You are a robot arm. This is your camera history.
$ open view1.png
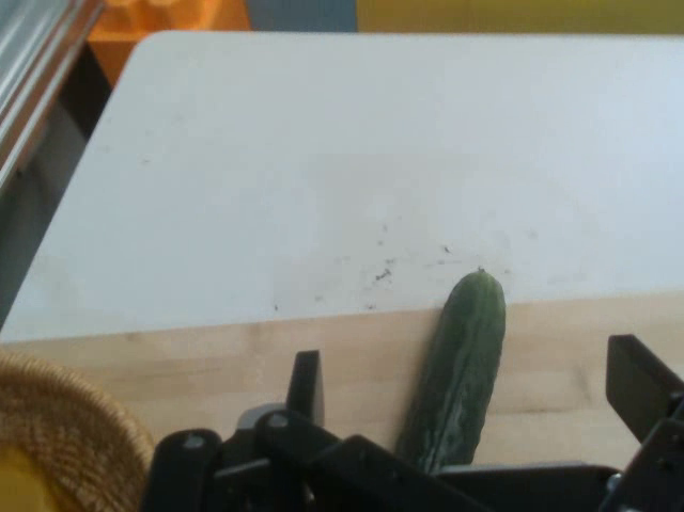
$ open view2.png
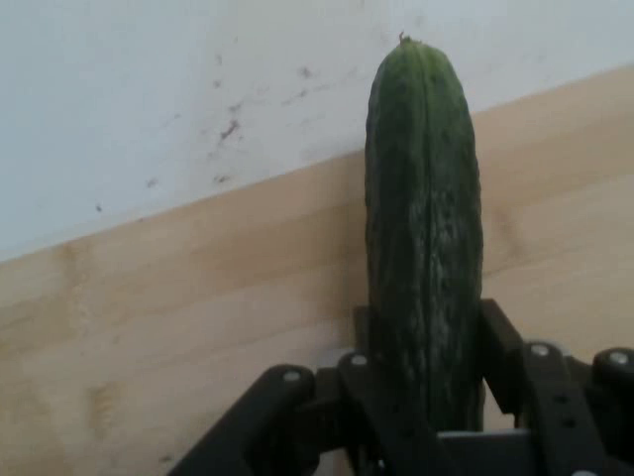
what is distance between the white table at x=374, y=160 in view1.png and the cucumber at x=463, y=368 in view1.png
~20.7 centimetres
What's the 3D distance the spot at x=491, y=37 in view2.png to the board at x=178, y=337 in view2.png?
~20.1 centimetres
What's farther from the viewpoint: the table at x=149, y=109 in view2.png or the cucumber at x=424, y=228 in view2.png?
the table
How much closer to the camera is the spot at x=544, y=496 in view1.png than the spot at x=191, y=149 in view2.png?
19.0 centimetres
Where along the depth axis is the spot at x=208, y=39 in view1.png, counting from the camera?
~60.4 centimetres
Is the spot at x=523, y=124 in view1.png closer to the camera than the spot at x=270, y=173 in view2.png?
no
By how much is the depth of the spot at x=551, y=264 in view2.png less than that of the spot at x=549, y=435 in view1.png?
10.9 centimetres
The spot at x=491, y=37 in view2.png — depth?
~28.7 centimetres
